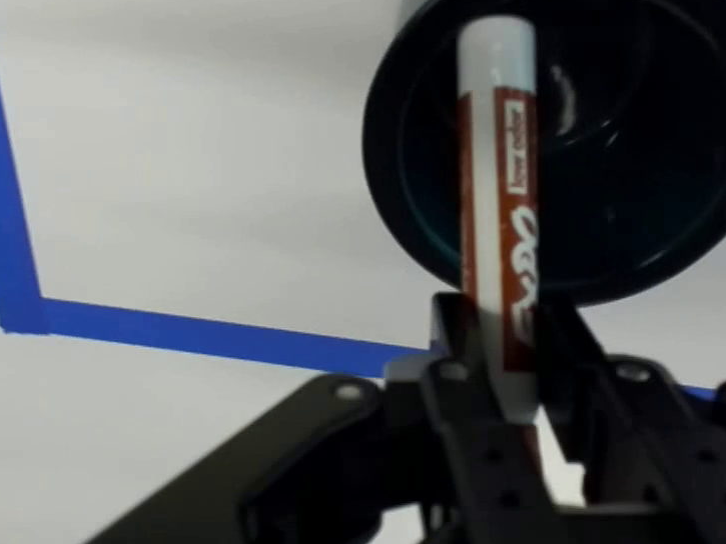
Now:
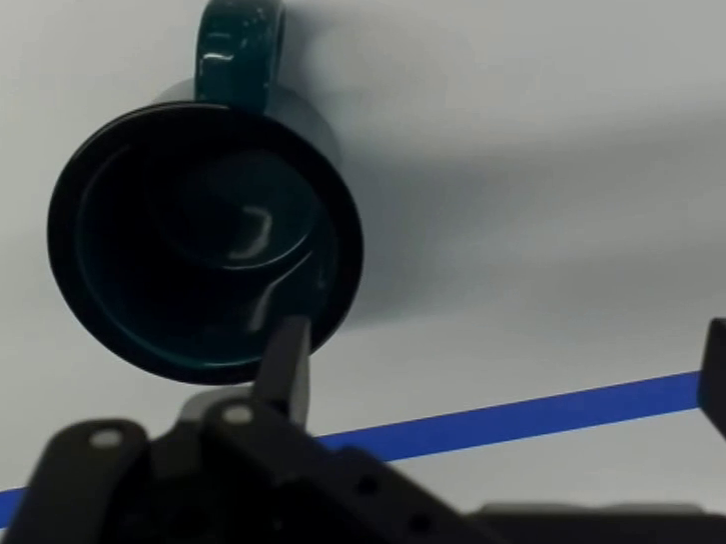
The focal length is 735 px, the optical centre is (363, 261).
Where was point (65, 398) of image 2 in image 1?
[239, 242]
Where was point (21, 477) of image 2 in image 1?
[168, 305]
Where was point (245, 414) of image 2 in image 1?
on the gripper
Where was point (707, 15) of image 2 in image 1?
out of view
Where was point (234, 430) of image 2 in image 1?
on the gripper
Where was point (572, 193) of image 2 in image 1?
out of view
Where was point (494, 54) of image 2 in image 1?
out of view
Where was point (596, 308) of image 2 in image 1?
out of view
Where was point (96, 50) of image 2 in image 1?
out of view
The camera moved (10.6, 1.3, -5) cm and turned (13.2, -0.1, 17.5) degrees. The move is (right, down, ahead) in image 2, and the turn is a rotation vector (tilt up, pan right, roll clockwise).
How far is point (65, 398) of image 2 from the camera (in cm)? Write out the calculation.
Same point in image 1: (239, 242)
Lens distortion: small
With the camera's turn undone = (239, 242) rotated by (-13.2, 0.1, -17.5) degrees = (263, 450)
Parallax in x = 263 - 65 = 198 px
Pixels from centre = 263 - 363 = -100 px
Depth = (focal length * move right - pixels from centre * move ahead) / parallax = (735 * 10.6 - (-100) * (-5)) / 198 = (7791 - 500) / 198 = 7291 / 198 = 36.8 cm
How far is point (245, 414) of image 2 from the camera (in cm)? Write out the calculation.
Same point in image 1: it moves with the camera, so can't triangulate
Estimated depth ~ 11.5 cm
